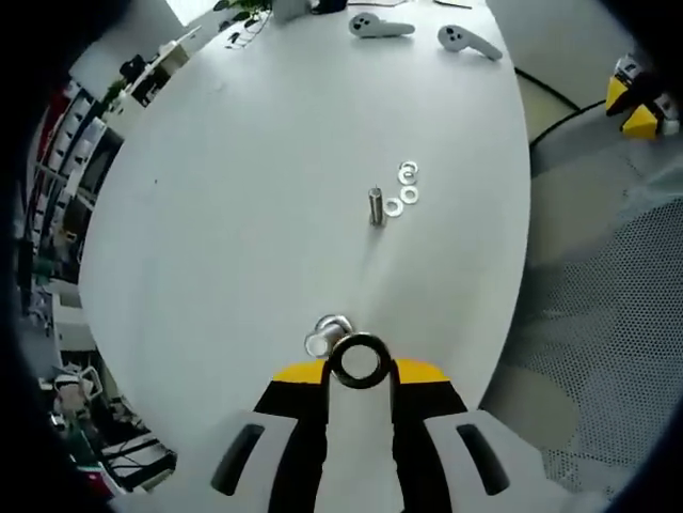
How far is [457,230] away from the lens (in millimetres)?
211

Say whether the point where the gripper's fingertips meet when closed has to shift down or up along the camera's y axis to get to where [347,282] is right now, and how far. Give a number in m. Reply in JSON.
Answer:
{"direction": "up", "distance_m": 0.029}

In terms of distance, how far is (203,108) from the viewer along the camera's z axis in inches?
12.53

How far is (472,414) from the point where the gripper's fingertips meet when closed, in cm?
8.1

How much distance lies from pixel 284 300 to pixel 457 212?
200 millimetres

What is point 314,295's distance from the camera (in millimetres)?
219

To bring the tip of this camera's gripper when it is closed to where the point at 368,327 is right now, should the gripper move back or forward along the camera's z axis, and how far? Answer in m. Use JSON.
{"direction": "forward", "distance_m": 0.083}

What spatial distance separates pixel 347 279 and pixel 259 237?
111 millimetres

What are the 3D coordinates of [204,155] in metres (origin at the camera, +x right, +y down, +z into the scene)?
(-0.251, -0.174, 0.281)

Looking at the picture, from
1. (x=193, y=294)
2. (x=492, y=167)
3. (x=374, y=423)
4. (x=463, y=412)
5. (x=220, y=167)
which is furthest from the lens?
(x=220, y=167)

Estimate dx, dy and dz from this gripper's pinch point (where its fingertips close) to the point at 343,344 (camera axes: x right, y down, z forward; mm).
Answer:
(-5, -3, -3)

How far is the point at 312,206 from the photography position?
0.235 metres

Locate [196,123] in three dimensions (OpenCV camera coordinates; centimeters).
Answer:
(-32.3, -27.8, 30.9)

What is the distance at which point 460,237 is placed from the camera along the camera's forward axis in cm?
20.9

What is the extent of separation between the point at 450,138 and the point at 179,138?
1.648 ft

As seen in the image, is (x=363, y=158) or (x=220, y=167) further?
(x=220, y=167)

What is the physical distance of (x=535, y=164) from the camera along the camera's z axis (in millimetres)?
209

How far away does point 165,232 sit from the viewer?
0.875ft

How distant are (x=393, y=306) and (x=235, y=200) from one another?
0.748 ft

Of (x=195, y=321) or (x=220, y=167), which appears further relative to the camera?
(x=220, y=167)

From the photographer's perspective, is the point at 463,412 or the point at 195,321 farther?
the point at 195,321

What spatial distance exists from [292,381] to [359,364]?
0.131m

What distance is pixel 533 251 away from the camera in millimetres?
196

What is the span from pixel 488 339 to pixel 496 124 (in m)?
0.277

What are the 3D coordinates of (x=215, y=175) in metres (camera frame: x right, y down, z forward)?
(-0.207, -0.124, 0.267)

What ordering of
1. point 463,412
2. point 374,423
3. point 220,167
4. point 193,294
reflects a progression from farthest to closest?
point 220,167 → point 193,294 → point 374,423 → point 463,412

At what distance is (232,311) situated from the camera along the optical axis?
22.8cm
